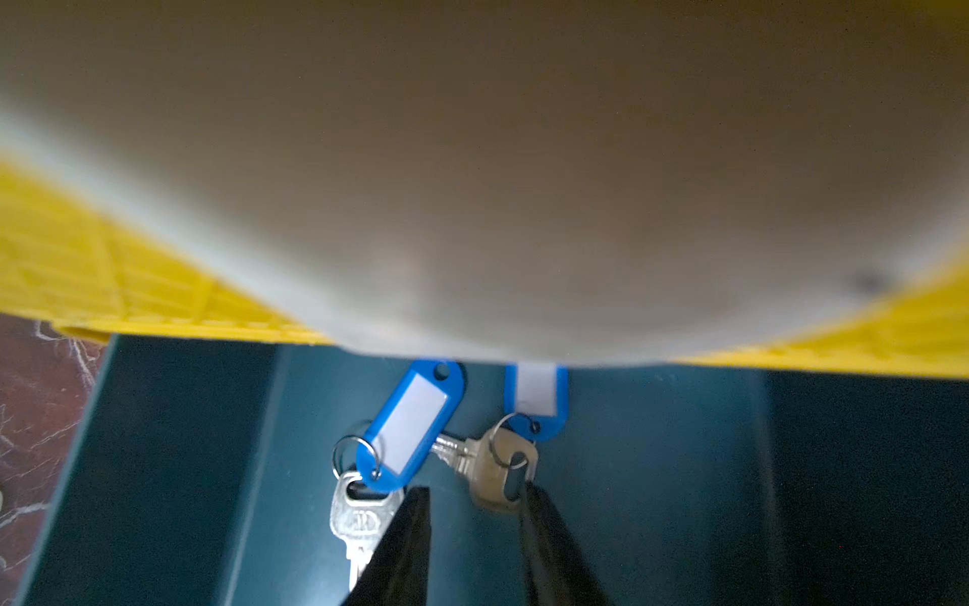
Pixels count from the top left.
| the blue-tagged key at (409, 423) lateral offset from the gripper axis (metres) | left by 0.025 |
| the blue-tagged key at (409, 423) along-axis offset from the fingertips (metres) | 0.034 |
